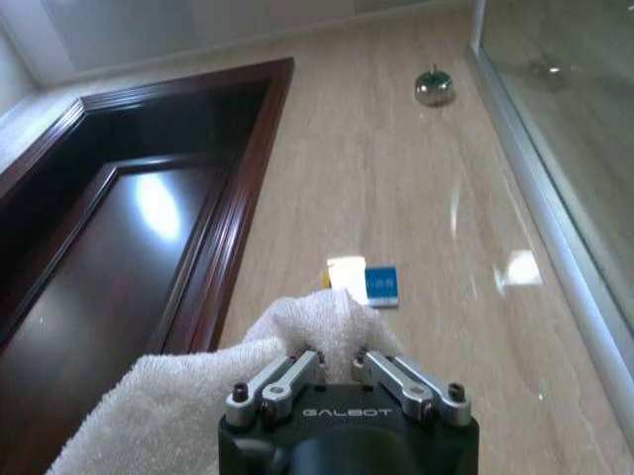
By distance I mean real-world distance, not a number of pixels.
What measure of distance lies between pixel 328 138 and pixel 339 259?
0.301 meters

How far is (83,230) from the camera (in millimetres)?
933

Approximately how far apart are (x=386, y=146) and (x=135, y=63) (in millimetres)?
1186

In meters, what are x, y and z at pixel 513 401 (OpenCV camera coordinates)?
(0.238, 0.143, 0.384)

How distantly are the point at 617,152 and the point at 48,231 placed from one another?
131.9 centimetres

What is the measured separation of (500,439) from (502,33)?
664mm

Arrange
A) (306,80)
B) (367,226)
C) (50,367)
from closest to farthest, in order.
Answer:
(367,226)
(50,367)
(306,80)

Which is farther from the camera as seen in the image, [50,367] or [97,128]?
[97,128]

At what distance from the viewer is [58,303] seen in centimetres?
78.1

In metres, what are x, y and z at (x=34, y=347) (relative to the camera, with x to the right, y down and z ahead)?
(-0.640, 0.174, 0.712)

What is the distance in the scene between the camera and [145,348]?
0.653 meters

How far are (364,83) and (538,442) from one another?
2.442ft

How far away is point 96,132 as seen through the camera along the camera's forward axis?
113.8 centimetres

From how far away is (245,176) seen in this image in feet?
2.361

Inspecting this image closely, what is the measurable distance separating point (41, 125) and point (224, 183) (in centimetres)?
83.4

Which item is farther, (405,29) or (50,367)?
(405,29)

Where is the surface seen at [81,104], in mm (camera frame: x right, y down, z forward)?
(-860, -384, 1148)

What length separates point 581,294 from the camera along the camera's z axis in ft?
1.367

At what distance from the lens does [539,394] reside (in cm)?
38.3

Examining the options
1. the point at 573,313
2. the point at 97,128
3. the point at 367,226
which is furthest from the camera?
the point at 97,128

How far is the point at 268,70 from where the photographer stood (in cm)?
101.9

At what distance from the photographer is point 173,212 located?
2.966ft

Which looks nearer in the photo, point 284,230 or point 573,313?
point 573,313
